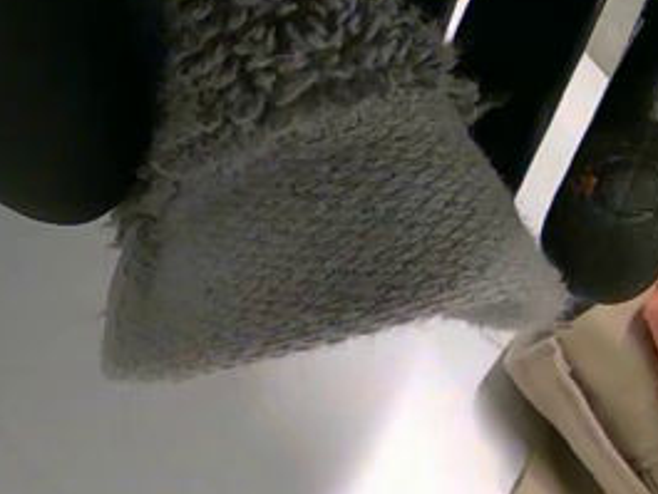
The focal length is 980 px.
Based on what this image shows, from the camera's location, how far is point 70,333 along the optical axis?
17.8cm

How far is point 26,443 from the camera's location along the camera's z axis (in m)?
0.157

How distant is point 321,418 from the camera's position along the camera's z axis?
21.3 centimetres

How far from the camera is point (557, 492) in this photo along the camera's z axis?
0.245 meters

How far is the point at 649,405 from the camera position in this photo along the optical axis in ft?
0.728

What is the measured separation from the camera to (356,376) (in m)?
0.231

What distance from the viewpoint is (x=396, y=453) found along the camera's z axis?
223 millimetres

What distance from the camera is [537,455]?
0.256 metres

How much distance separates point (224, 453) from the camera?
186 mm
